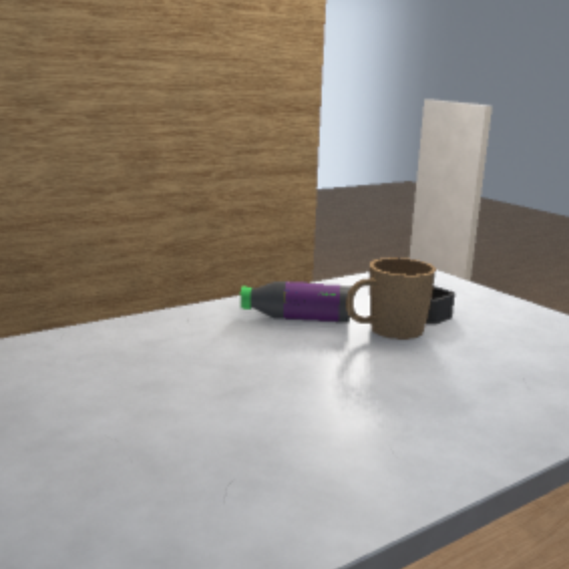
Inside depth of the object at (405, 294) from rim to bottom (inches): 3.3
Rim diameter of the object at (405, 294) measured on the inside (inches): 3.0
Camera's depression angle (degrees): 17
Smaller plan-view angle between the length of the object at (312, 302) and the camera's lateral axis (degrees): 5
